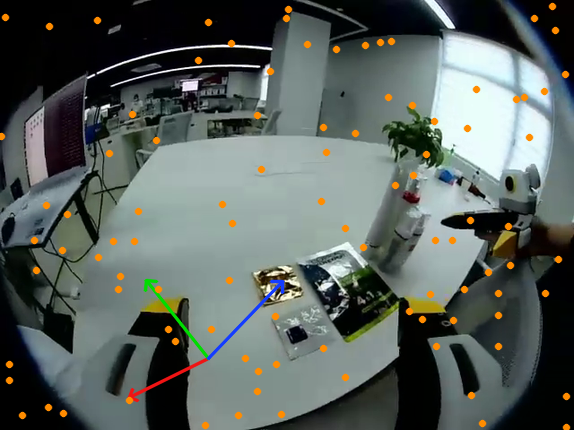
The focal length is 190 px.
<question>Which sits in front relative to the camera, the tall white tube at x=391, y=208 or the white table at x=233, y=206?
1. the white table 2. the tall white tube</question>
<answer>2</answer>
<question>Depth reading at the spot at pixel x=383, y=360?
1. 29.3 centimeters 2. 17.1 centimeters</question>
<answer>2</answer>
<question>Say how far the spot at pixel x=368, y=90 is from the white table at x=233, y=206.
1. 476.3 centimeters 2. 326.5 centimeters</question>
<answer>2</answer>
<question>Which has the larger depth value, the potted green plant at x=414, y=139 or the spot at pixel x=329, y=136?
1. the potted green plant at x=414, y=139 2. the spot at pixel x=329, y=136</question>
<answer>2</answer>
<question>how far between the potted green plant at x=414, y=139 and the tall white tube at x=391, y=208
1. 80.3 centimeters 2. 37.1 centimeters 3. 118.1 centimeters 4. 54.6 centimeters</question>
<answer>1</answer>
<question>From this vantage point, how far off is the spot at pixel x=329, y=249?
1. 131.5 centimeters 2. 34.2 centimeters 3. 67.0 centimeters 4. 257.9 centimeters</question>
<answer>2</answer>
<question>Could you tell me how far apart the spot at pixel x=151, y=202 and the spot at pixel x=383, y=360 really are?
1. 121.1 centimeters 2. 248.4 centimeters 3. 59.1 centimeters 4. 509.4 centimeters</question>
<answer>3</answer>
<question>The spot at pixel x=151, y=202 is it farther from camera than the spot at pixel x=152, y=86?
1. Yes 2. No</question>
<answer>2</answer>
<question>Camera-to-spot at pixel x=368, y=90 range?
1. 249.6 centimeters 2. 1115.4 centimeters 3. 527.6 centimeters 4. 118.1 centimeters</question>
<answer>1</answer>
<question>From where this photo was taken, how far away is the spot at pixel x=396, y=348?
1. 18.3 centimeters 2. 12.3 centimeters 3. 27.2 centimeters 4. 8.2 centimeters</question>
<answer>1</answer>
